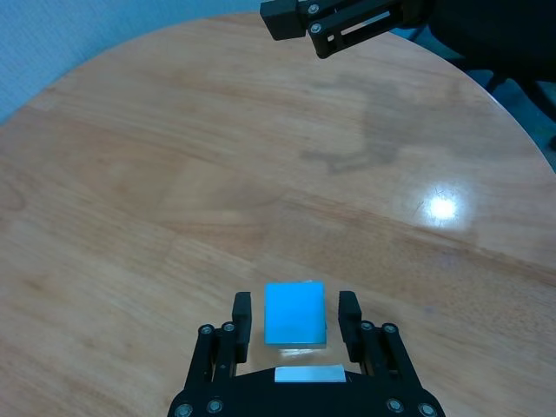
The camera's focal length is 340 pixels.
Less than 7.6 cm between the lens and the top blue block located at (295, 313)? No.
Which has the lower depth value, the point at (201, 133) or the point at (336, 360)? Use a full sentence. Of the point at (336, 360) and the point at (201, 133), the one nearer the lens is the point at (336, 360).
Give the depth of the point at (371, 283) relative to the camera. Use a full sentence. The photo places the point at (371, 283) at a depth of 25.9 cm.
